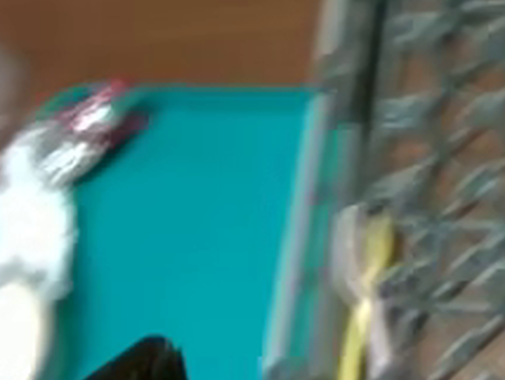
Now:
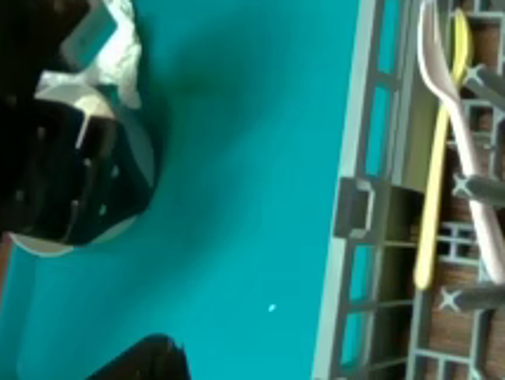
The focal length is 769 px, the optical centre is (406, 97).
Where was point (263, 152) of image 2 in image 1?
[184, 345]
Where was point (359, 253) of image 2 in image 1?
out of view
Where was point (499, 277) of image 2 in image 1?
out of view
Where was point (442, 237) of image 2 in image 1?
out of view
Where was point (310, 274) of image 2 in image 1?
out of view
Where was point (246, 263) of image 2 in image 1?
out of view
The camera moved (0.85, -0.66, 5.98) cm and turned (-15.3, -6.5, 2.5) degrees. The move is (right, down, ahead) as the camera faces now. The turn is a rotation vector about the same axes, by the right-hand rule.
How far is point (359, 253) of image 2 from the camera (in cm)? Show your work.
In image 1: out of view, so can't triangulate
Estimated depth ≈ 39.0 cm
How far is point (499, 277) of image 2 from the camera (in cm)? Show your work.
In image 1: out of view, so can't triangulate
Estimated depth ≈ 40.9 cm
